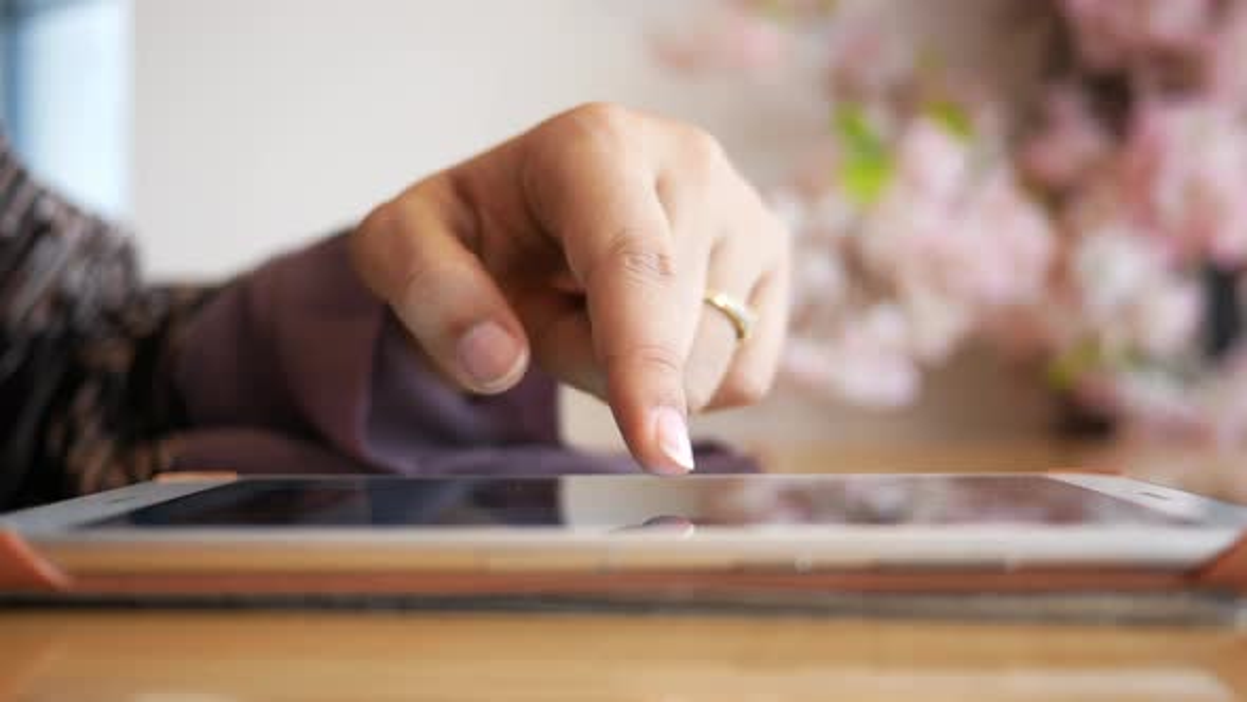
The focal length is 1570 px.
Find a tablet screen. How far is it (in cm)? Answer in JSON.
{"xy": [649, 502], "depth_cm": 27.7}
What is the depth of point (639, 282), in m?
0.31
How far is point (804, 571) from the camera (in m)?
0.24
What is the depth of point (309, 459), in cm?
40.3
